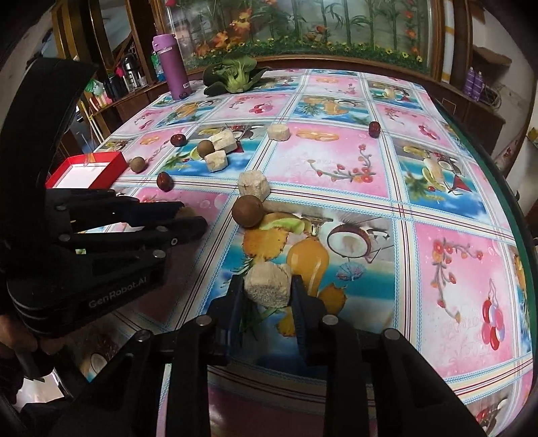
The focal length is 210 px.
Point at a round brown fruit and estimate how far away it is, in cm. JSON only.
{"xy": [247, 210], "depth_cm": 14.8}
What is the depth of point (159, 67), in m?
1.011
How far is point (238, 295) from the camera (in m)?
0.098
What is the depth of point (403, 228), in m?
0.143
